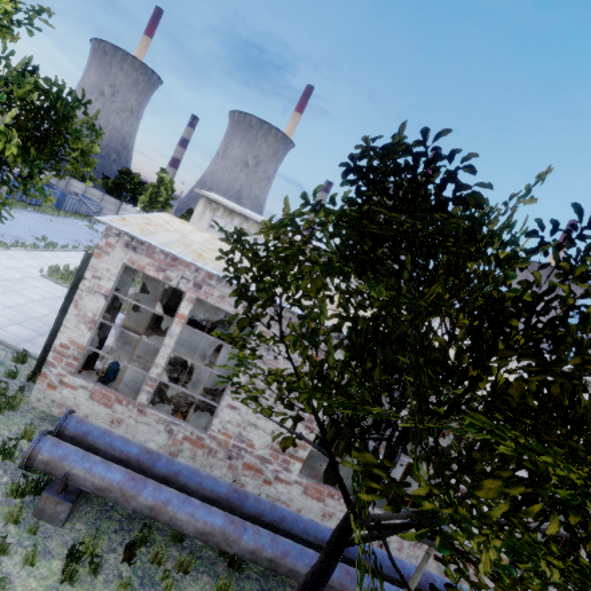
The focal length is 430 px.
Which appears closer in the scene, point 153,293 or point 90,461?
point 90,461

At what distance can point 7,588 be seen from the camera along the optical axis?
5901mm

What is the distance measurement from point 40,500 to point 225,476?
4686 mm

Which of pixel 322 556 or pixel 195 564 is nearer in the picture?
pixel 322 556

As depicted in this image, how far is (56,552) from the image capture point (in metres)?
6.99

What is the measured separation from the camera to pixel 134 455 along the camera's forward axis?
336 inches

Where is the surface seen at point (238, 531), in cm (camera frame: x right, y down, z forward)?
(-106, 428, 782)

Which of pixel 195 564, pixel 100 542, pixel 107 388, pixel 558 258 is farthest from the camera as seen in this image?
pixel 107 388

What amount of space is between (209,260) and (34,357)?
651 centimetres

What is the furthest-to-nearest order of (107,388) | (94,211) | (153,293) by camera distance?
(94,211)
(153,293)
(107,388)

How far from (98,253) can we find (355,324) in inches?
291

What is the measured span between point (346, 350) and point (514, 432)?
1729mm

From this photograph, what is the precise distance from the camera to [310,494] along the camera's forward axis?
37.1 feet

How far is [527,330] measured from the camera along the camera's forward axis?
11.4ft

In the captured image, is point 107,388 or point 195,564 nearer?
point 195,564

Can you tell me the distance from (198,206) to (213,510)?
26.9m

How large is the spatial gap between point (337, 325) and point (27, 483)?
6684 mm

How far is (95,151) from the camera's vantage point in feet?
211

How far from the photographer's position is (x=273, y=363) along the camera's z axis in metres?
10.9

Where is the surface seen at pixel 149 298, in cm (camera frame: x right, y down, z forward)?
(-671, 14, 1910)

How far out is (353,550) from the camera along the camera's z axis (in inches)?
359

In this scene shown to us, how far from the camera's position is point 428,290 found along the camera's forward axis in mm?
4430

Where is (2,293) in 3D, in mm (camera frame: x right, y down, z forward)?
(-11822, -89, 16518)
